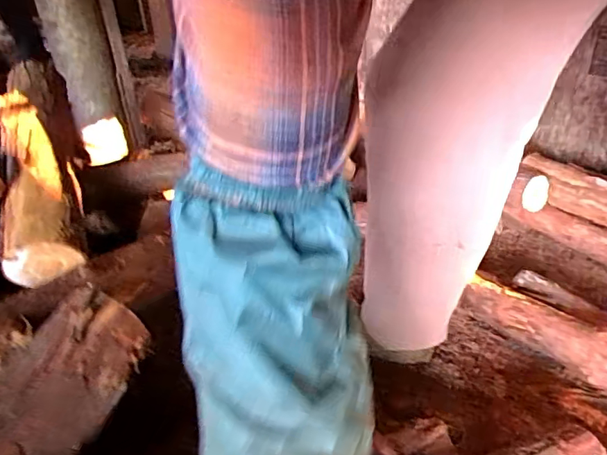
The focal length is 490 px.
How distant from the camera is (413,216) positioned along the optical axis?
576 millimetres

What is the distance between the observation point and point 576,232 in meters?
1.000

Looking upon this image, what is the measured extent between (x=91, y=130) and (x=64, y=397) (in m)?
1.158

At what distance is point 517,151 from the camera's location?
1.833 ft

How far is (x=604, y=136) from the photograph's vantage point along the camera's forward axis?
1.104m

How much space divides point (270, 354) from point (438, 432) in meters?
0.421

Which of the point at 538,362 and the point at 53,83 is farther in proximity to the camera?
the point at 53,83

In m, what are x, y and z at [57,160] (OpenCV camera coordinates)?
(-0.433, -0.118, 0.848)

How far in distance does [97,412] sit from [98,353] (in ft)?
0.216

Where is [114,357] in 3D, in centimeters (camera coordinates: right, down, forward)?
(-21.9, 15.1, 56.1)

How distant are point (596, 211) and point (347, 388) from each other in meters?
0.908

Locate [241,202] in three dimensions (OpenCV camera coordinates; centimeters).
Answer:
(-3.1, -1.2, 24.4)

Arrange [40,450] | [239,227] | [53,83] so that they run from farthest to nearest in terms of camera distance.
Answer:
[53,83] → [40,450] → [239,227]

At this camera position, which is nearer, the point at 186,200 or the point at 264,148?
the point at 264,148

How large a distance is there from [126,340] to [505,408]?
50.7cm

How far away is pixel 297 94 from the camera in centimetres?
21.4

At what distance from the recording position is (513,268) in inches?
39.26

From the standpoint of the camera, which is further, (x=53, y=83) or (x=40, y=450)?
(x=53, y=83)

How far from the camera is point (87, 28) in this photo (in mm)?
1391

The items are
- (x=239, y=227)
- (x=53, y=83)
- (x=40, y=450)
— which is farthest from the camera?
(x=53, y=83)

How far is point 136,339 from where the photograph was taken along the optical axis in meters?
0.581

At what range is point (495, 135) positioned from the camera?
525 mm

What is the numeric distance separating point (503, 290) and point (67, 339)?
2.067ft
